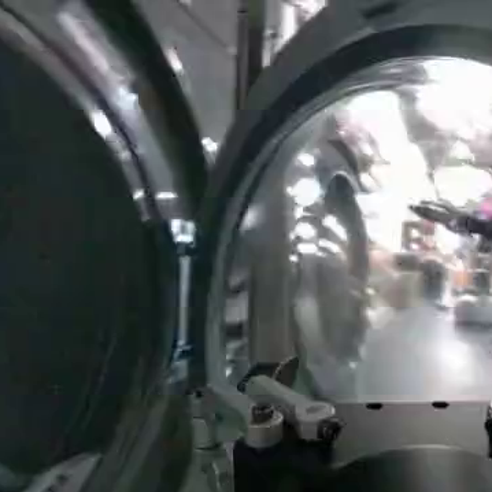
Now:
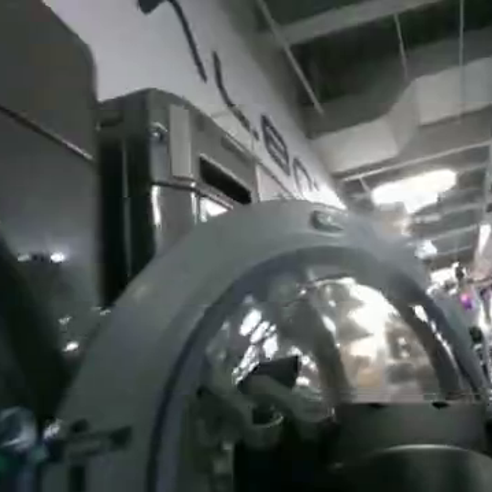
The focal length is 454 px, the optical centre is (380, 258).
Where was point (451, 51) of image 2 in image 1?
out of view
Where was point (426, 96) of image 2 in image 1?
out of view
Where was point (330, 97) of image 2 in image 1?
out of view
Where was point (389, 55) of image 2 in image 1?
out of view
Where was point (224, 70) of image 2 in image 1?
out of view
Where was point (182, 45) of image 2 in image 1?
out of view
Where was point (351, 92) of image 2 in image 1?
out of view
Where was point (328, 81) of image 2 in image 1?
out of view
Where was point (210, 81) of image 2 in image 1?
out of view
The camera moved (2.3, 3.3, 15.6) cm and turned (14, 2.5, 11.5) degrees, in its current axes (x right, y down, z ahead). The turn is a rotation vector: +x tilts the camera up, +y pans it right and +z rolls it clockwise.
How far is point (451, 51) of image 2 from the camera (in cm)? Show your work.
Match in image 1: out of view, so can't triangulate
Estimated depth ≈ 545.4 cm
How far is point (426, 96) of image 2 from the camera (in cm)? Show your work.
Match in image 1: out of view, so can't triangulate
Estimated depth ≈ 588.6 cm
